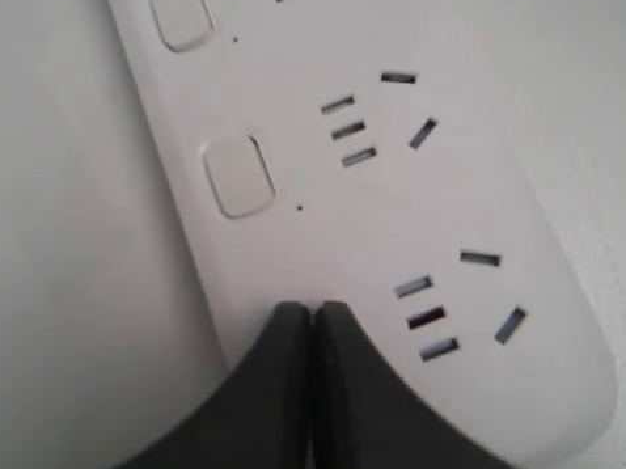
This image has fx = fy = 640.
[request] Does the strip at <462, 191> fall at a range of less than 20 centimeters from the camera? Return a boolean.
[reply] true
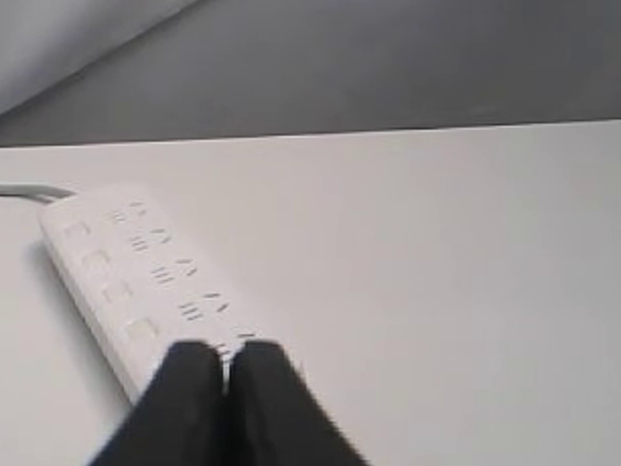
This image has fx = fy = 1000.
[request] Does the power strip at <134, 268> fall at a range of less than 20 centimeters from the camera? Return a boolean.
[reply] false
